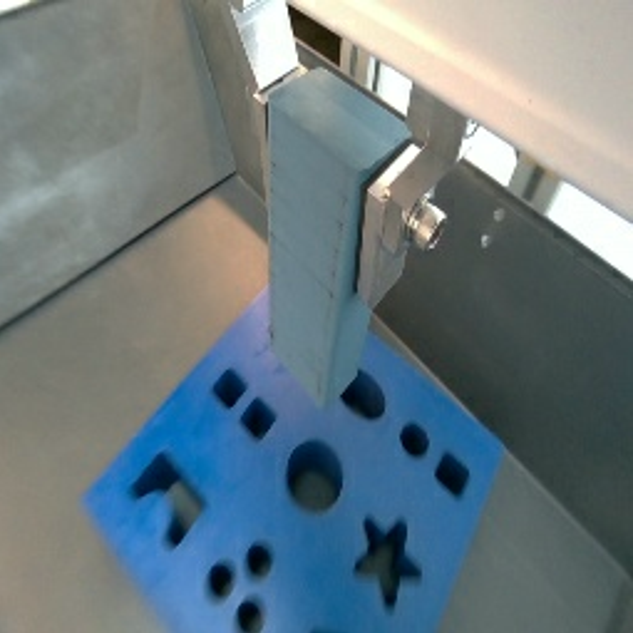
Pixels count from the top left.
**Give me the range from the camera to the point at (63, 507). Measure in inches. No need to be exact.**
around 12 inches

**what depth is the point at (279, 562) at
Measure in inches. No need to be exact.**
around 10 inches

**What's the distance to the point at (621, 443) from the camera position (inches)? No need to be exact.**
around 11 inches

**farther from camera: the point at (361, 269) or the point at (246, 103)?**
the point at (246, 103)

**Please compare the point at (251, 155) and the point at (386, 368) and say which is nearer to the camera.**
the point at (386, 368)

